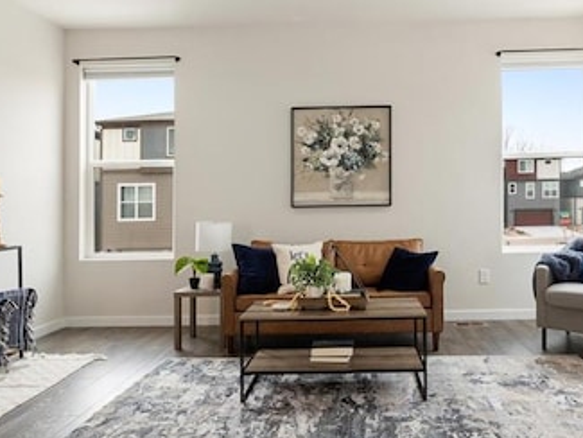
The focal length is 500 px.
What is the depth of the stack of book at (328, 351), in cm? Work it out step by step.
Edges: (309, 351), (354, 351)
Real size ≈ 26.1 cm
Size in the image = 354 − 309 = 45 px
Distance from the camera = focal length × real size ÷ size in the image = 500 × 26.1 ÷ 45 = 290.0 cm
